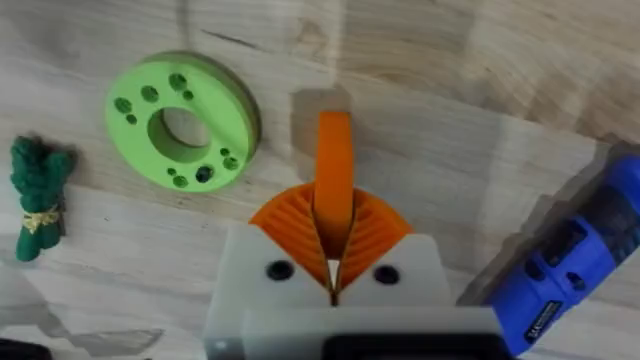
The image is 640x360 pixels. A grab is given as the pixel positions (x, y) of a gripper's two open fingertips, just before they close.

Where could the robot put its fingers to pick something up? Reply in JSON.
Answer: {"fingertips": [[109, 63], [185, 118]]}

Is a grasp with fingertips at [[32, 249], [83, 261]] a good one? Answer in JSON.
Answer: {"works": false, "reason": "misses"}

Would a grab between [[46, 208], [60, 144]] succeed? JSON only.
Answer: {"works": false, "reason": "finger_hits_object"}

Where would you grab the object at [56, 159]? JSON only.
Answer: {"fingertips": [[13, 202], [80, 215]]}

